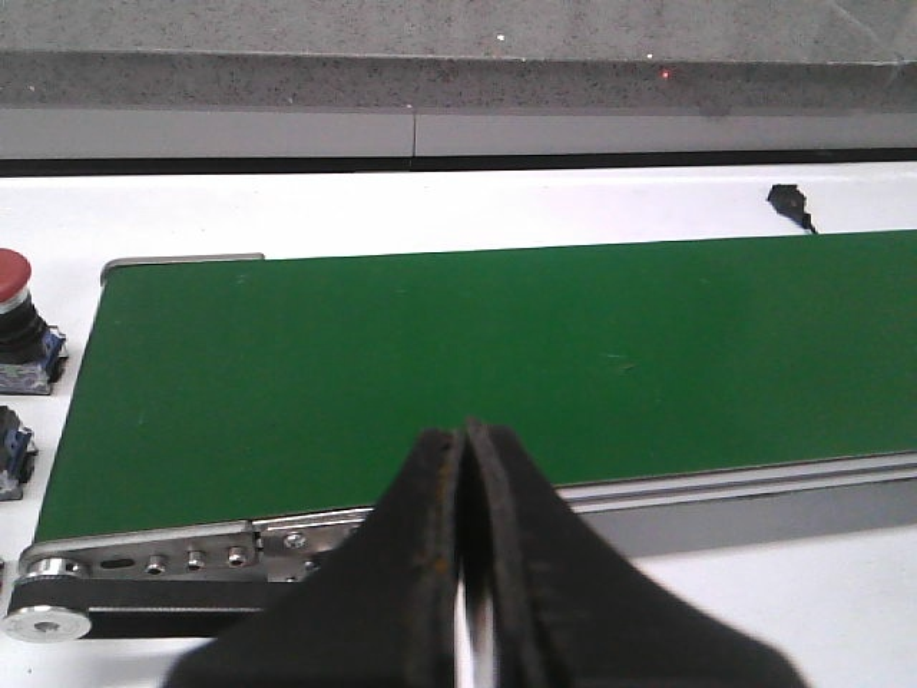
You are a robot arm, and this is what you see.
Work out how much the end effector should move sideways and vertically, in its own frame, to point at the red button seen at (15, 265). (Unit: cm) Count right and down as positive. -21.2, 2.7
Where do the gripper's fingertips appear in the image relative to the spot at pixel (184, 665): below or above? above
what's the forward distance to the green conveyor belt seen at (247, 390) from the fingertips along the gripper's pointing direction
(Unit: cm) 18.5
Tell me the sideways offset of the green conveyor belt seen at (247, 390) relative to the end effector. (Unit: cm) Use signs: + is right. -9.1
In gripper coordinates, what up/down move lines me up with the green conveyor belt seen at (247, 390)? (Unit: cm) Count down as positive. 6.9
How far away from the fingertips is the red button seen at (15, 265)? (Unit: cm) 32.1
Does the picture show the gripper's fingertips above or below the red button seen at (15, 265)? below
